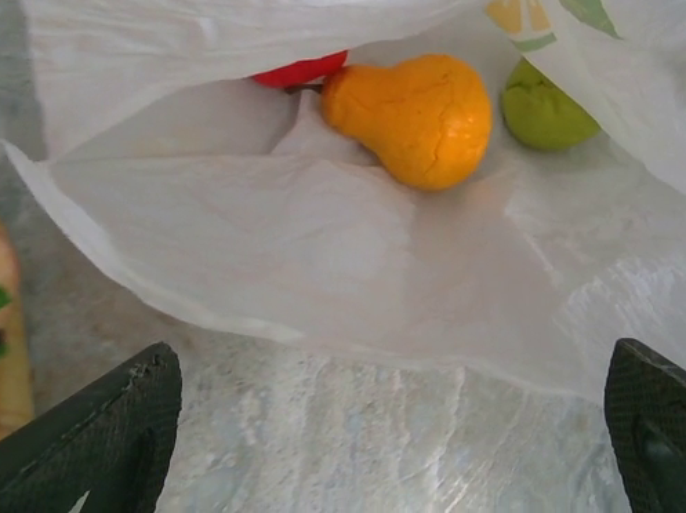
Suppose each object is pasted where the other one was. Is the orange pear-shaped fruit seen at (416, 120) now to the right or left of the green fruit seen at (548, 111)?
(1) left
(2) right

2

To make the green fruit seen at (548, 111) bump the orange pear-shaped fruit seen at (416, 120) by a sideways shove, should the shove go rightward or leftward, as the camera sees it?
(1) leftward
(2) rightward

1

